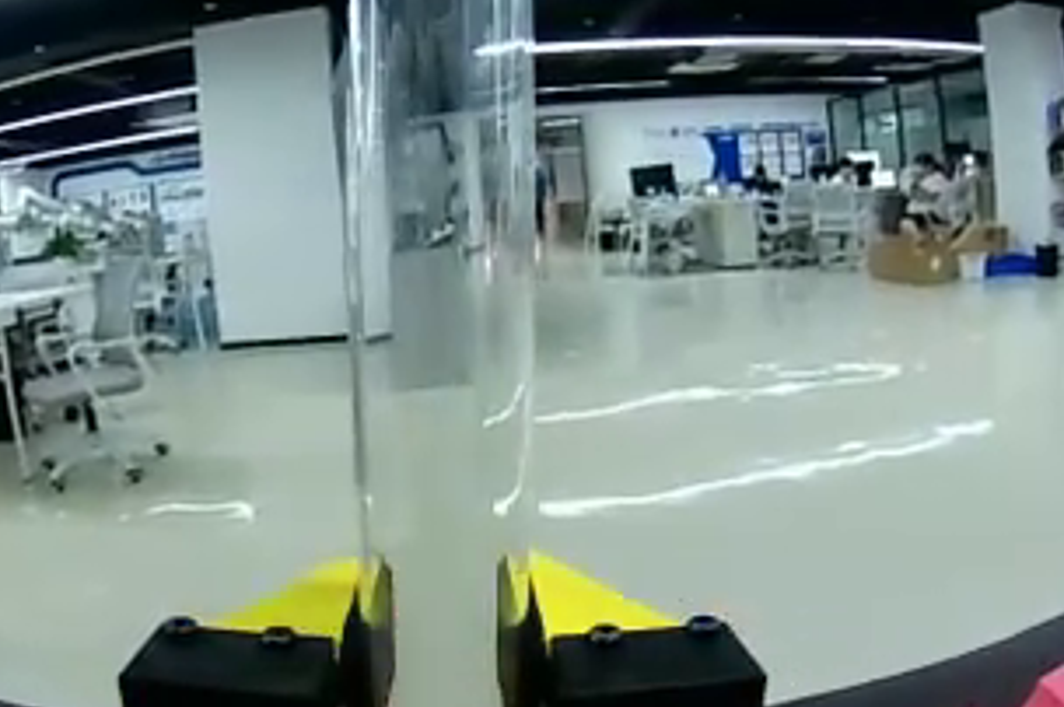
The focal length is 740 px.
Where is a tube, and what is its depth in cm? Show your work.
Position in the image: (435, 124)
Endpoints: (348, 272), (533, 272)
Apparent size = 533 - 348 = 185 px
Real size ≈ 2.1 cm
Distance = focal length × real size / apparent size = 740 × 2.1 / 185 = 8.4 cm
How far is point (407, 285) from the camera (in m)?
0.08
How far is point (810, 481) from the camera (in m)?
2.27
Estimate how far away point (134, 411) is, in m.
3.58
